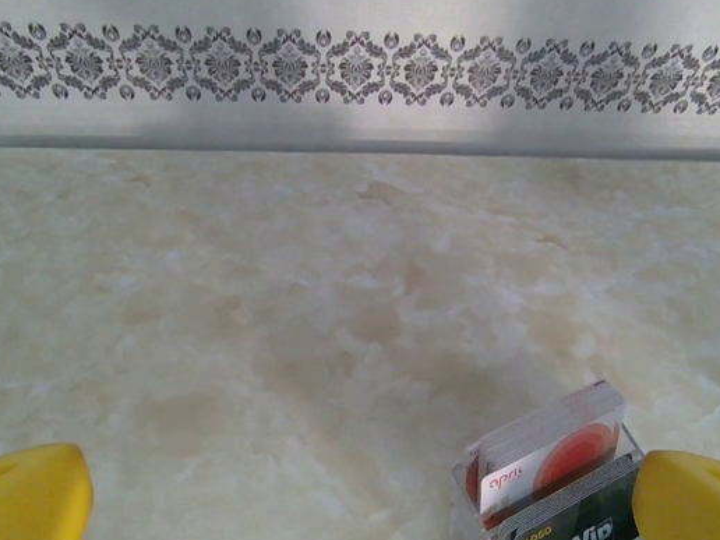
- measured depth of the spot at pixel (53, 260): 42.7 centimeters.
- the spot at pixel (113, 521) depth estimate: 30.6 centimeters.
- range to the spot at pixel (313, 328): 40.0 centimeters.
- the spot at pixel (440, 330) camera distance: 40.6 centimeters.
- point-to-point distance the spot at pixel (230, 281)–the spot at pixel (440, 330): 16.4 centimeters.
- the spot at pixel (313, 328)–the spot at pixel (373, 196) distance: 15.3 centimeters.
- depth to the spot at pixel (373, 196): 49.7 centimeters.
